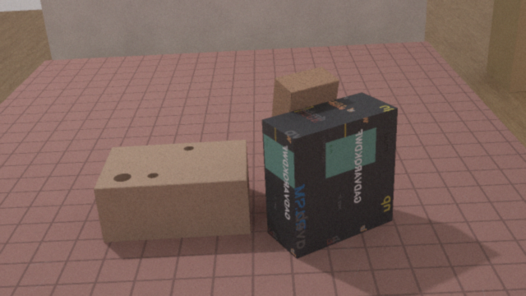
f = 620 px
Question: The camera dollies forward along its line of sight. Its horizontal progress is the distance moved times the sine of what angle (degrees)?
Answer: 65 degrees

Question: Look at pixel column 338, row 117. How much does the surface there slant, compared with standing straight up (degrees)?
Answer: 90 degrees

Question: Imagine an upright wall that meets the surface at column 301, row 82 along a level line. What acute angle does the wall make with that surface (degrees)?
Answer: 78 degrees

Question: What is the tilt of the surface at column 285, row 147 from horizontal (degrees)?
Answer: 90 degrees

